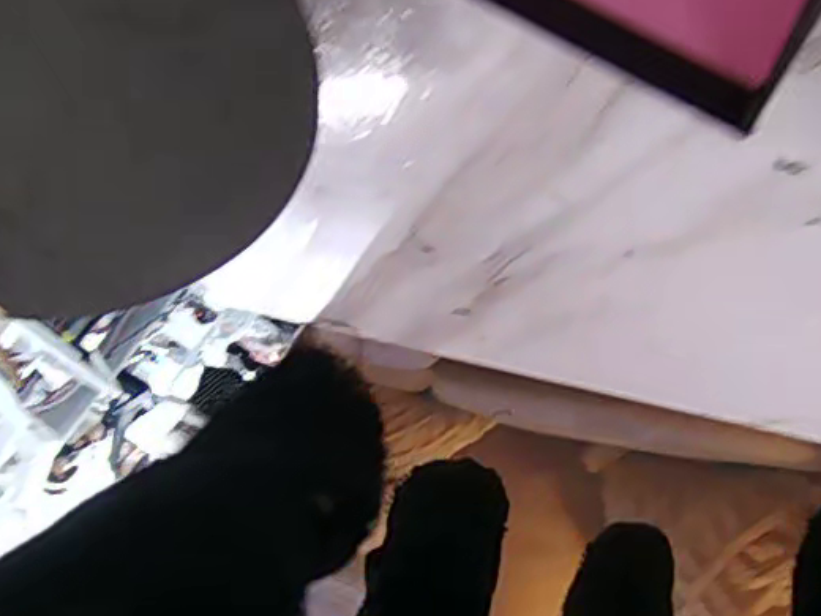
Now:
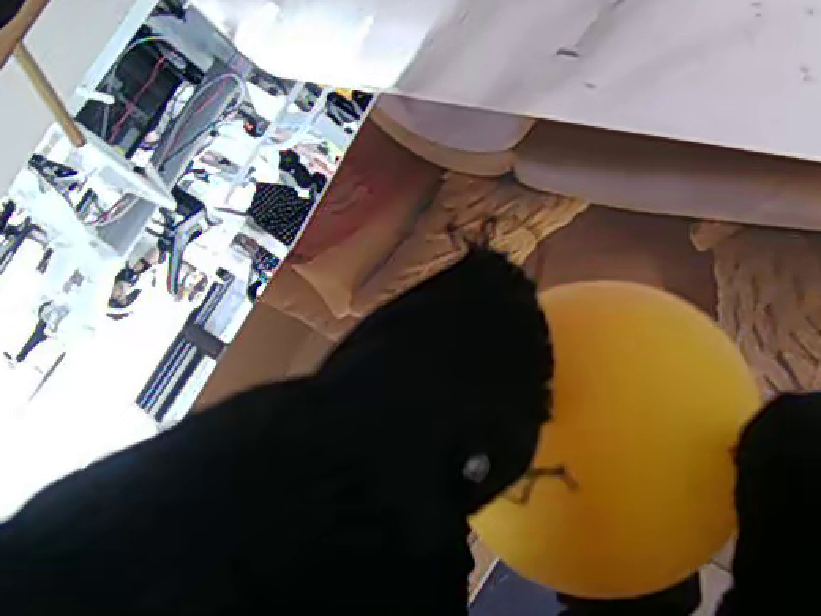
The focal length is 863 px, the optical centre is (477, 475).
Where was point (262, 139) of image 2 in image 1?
[210, 328]
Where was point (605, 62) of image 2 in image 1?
[492, 322]
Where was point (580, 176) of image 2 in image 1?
[487, 397]
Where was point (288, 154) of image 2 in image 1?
[233, 345]
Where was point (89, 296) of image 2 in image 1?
[24, 476]
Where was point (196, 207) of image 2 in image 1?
[142, 388]
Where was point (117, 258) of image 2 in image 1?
[57, 439]
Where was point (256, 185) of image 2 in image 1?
[203, 368]
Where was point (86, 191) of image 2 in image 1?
[31, 371]
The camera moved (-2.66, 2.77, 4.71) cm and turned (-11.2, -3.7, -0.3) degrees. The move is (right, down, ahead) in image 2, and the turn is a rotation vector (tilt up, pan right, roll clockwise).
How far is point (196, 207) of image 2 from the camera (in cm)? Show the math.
Match in image 1: (142, 388)
Lens distortion: small
With the camera's turn undone = (142, 388) rotated by (11.2, 3.7, 0.3) degrees = (194, 214)
Shift in y = 214 - 207 = 7 px, too small to triangulate
Depth ≈ 386.4 cm
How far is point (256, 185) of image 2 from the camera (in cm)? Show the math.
Match in image 1: (203, 368)
Lens distortion: small
With the camera's turn undone = (203, 368) rotated by (11.2, 3.7, 0.3) degrees = (254, 192)
Shift in y = 192 - 185 = 7 px, too small to triangulate
Depth ≈ 375.9 cm
